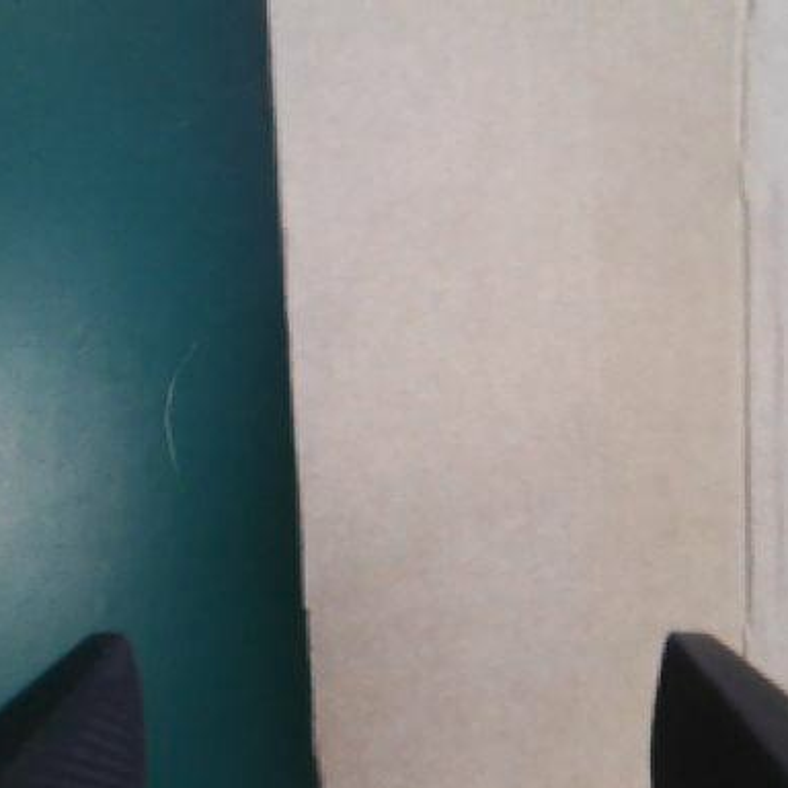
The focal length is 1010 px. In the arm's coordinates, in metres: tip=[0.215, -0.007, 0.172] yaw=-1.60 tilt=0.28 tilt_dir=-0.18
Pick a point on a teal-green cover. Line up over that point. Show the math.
Teal-green cover: at (21, 429)
Where the gripper would land: (391, 583)
Offset right in the picture ≈ -0.078 m
Offset up in the picture ≈ 0.027 m
Picture right, in the arm's axes = (cos(yaw), sin(yaw)) = (cos(-1.60), sin(-1.60)) = (-0.029, -1.000)
Picture up, in the arm's axes = (-sin(yaw), cos(yaw)) = (1.000, -0.029)
Move = offset right × picture right + offset up × picture up = -0.078 × (-0.029, -1.000) + 0.027 × (1.000, -0.029) = (0.029, 0.077) m
Goal = tip + move = (0.215, -0.007) + (0.029, 0.077) = (0.244, 0.070) m
Length of the move = √(0.029² + 0.077²) = 0.082 m
Already lined up (within 0.02 m)? 0.082 ≥ 0.02, so no
